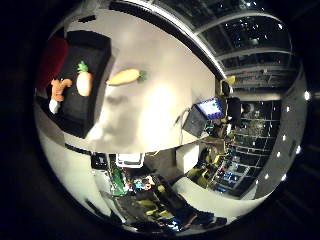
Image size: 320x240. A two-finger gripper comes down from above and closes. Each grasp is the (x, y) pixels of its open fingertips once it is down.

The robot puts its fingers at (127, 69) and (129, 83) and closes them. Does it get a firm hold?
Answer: Yes

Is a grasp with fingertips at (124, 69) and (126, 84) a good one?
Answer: Yes

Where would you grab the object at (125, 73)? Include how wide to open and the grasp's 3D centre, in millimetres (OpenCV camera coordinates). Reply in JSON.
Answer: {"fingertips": [[126, 68], [129, 84]], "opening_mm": 82, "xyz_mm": [-216, -120, 344]}

